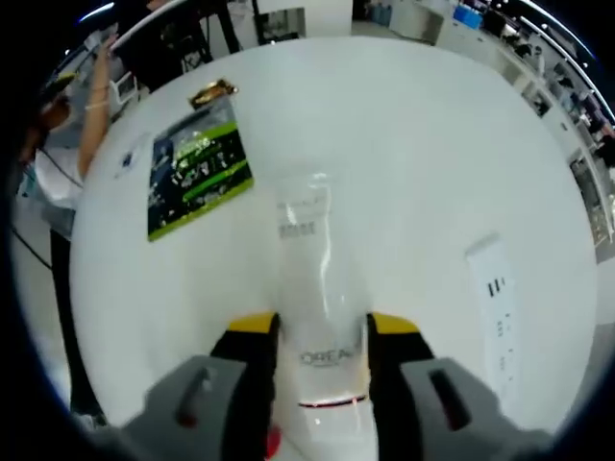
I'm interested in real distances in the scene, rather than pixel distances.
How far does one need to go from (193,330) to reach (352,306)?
121 millimetres

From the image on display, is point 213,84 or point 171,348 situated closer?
point 171,348

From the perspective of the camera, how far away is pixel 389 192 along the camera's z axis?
0.149 metres

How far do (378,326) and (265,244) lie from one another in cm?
9.1

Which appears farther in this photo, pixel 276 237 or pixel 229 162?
pixel 229 162

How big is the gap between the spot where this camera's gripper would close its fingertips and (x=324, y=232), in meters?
0.053

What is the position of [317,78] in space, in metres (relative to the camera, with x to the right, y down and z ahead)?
(-0.003, -0.188, 0.205)

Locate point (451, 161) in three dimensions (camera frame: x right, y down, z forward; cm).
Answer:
(13.0, -6.3, 16.1)

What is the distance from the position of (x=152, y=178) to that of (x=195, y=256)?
12.2 centimetres

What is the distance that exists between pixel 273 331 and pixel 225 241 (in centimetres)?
8.1

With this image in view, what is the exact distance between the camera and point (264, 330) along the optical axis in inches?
3.29

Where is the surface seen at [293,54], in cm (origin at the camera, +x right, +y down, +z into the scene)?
(-4.3, -28.3, 23.9)

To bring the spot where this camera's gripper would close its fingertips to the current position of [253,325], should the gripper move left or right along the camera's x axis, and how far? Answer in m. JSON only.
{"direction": "left", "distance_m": 0.044}

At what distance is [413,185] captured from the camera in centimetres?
15.1

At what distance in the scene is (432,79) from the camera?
0.219m

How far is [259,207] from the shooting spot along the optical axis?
0.480 ft

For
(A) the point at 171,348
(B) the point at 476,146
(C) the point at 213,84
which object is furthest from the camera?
(C) the point at 213,84

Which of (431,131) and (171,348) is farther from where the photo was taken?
(431,131)

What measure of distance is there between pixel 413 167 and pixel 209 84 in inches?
12.22

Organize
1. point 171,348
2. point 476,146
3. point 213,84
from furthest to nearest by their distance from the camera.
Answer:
1. point 213,84
2. point 476,146
3. point 171,348

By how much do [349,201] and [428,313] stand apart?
4.02 inches

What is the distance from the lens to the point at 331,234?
13.9 cm

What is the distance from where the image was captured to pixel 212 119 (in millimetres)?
183

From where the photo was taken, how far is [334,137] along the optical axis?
0.551 feet

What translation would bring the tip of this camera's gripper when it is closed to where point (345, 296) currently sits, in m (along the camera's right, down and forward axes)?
(0.005, -0.009, -0.002)

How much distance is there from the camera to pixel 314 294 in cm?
12.6

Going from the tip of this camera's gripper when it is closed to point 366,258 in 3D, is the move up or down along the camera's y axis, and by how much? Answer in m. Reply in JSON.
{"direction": "up", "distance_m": 0.033}
